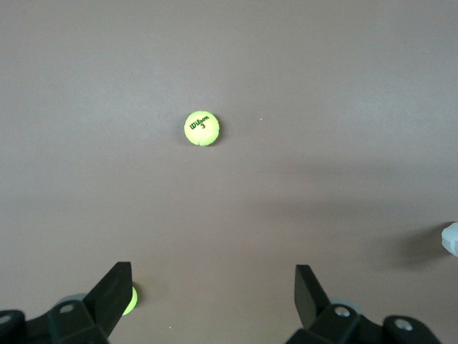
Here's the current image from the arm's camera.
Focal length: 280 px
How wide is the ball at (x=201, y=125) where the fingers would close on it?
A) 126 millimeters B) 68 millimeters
B)

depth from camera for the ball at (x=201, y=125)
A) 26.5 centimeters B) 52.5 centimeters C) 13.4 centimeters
B)

